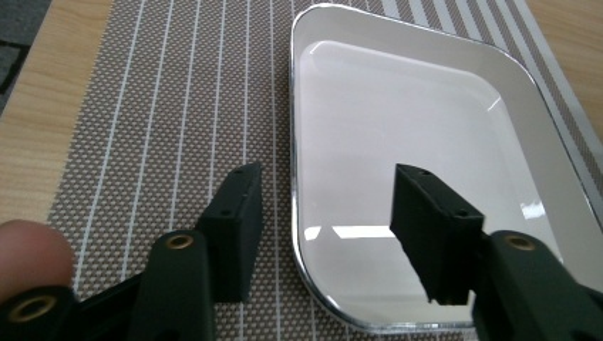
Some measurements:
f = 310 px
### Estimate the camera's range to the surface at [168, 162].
About 119 mm

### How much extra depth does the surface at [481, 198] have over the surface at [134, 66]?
About 25 mm

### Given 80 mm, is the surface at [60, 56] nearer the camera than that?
No

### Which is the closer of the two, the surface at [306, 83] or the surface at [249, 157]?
The surface at [249, 157]

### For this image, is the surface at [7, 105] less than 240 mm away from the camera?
Yes

